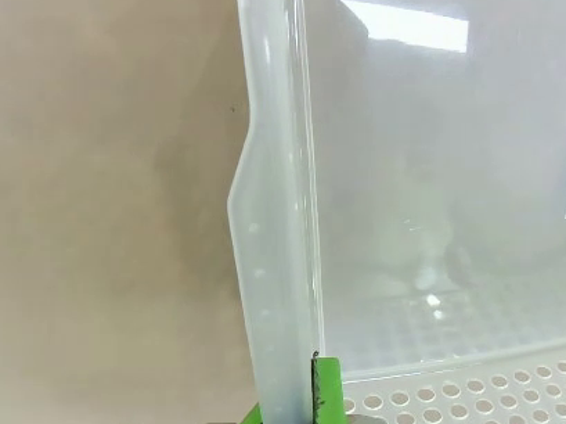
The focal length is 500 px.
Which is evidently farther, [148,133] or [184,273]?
[184,273]

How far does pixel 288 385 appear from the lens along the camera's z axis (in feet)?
0.37

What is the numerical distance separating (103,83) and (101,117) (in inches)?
0.46

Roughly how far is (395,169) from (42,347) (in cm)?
17.4

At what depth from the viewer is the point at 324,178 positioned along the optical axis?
179 millimetres

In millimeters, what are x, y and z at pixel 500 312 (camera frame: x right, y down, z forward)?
(100, 45, 212)

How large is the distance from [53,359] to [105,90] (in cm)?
13.1

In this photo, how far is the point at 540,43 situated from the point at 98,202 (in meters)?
0.17

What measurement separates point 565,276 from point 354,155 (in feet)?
0.39

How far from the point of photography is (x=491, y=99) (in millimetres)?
162

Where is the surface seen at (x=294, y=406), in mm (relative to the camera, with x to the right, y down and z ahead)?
(3, 47, 114)

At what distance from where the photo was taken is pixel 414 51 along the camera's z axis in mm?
155

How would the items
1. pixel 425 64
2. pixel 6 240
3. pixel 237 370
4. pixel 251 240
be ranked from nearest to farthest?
pixel 251 240 → pixel 425 64 → pixel 6 240 → pixel 237 370

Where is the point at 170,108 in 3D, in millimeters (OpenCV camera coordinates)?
(-37, -35, 162)

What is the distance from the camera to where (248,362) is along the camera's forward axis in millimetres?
212

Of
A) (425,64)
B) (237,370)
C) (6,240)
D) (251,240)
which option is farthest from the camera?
(237,370)

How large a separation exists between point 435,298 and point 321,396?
105 millimetres

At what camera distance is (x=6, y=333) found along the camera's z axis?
0.673ft

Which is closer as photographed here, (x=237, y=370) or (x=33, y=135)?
(x=33, y=135)

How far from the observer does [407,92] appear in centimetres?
16.2

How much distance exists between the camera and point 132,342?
0.679ft

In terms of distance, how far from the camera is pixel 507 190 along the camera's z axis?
0.18m

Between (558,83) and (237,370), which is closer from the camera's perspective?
(558,83)
